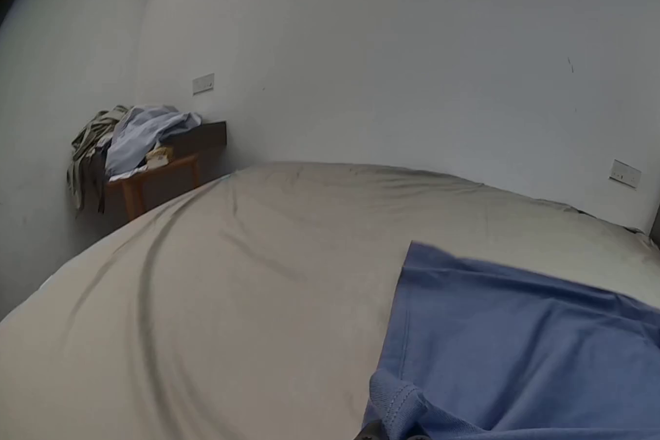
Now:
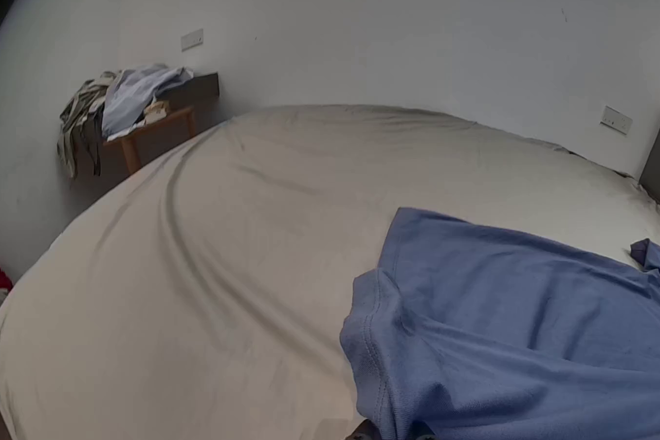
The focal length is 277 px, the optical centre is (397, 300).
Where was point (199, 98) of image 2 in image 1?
[205, 146]
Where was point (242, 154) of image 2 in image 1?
[233, 217]
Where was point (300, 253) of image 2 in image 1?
[268, 365]
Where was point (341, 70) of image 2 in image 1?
[347, 128]
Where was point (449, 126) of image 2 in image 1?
[455, 190]
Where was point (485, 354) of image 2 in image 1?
out of view
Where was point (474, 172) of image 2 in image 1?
[481, 248]
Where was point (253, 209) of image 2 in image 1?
[228, 294]
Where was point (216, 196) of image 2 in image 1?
[195, 271]
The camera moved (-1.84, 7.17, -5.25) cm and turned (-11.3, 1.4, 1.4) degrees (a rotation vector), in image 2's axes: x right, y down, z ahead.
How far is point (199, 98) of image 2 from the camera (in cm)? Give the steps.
In image 1: (205, 146)
Lens distortion: too large to triangulate
Depth ≈ 87.1 cm
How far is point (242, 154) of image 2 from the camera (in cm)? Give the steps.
In image 1: (233, 217)
Lens distortion: too large to triangulate
Depth ≈ 53.9 cm
